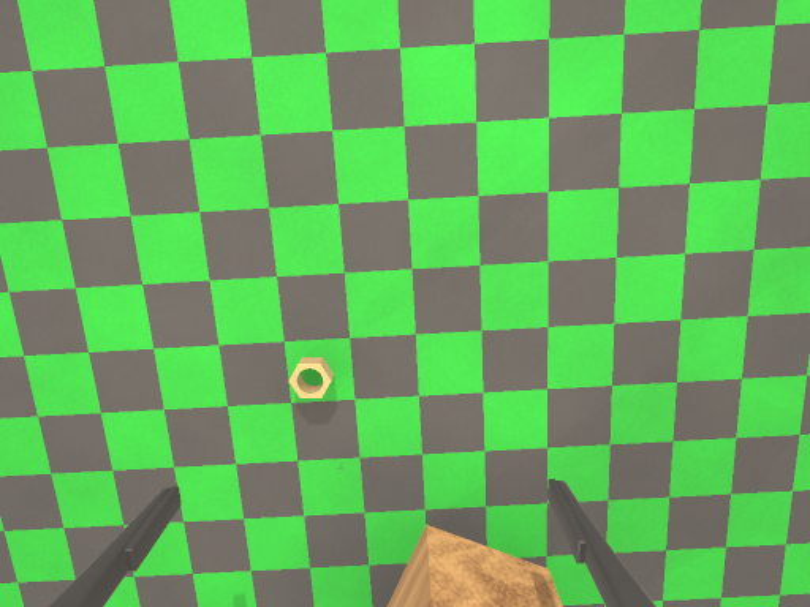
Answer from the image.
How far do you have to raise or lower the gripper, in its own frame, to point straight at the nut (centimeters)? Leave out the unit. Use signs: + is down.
-1.5
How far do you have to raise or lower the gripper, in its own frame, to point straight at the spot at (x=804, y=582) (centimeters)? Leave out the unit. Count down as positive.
+4.8
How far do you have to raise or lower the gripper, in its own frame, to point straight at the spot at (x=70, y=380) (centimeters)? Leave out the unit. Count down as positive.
-1.6
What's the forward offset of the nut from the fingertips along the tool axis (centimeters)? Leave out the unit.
2.4
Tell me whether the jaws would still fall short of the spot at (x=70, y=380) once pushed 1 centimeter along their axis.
Yes.
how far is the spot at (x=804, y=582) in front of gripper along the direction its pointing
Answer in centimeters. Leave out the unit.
2.5
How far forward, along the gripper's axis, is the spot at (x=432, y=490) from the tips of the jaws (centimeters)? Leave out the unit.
2.6
